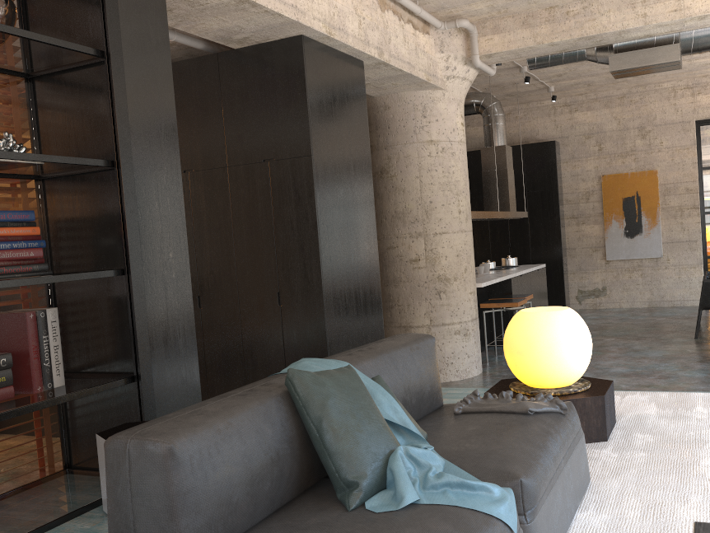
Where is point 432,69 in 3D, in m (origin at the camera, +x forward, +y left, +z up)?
(7.15, -0.76, 1.93)

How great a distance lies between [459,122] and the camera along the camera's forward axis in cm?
772

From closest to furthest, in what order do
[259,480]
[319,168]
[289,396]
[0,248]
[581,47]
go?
1. [259,480]
2. [289,396]
3. [0,248]
4. [319,168]
5. [581,47]

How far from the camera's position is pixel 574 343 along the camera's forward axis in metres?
3.64

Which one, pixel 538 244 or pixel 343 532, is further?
pixel 538 244

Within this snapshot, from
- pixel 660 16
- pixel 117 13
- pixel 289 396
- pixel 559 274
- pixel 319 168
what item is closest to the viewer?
pixel 289 396

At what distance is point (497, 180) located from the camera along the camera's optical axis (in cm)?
1080

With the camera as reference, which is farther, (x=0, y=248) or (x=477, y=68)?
(x=477, y=68)

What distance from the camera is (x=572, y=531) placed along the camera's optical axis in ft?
8.40

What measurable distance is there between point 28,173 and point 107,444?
93.3 inches

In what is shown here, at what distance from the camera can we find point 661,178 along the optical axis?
1230cm

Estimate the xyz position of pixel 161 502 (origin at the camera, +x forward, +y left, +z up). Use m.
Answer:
(1.66, 0.44, -0.53)

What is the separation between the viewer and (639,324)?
10.6 meters

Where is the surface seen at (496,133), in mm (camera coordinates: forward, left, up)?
(10803, -2098, 1968)

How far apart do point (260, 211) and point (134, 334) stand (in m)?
2.07

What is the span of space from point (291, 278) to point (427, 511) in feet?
11.7

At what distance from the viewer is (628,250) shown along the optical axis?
41.3 ft

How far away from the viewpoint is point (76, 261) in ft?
12.3

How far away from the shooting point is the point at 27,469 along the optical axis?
11.9ft

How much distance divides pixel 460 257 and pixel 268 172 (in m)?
2.95

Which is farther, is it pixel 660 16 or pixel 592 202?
pixel 592 202

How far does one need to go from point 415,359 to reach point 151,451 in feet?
4.55

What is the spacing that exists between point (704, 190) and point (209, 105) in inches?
382
